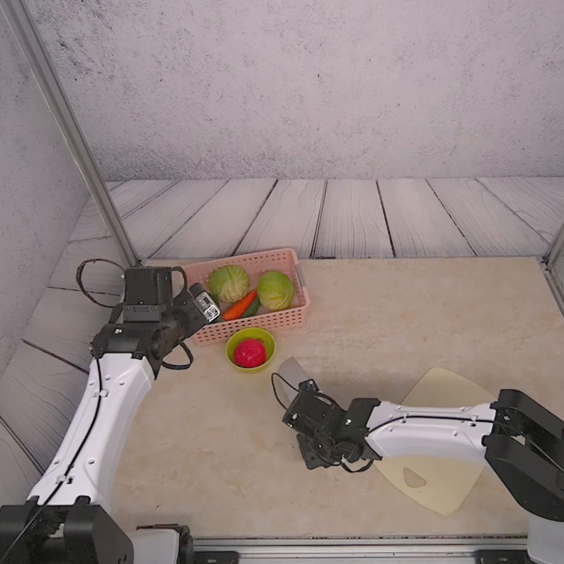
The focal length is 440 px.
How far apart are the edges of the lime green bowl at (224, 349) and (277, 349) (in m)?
0.117
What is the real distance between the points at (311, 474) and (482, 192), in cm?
78.0
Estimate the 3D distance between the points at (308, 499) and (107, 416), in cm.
48.6
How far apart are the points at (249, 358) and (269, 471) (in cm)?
23.4
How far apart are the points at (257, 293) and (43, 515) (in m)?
0.725
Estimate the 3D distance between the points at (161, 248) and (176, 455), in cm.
60.2
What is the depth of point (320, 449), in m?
0.752
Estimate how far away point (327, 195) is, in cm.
111.3
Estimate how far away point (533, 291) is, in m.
1.176
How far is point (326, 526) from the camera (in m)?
0.804
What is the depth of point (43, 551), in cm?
42.8
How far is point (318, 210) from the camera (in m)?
1.150
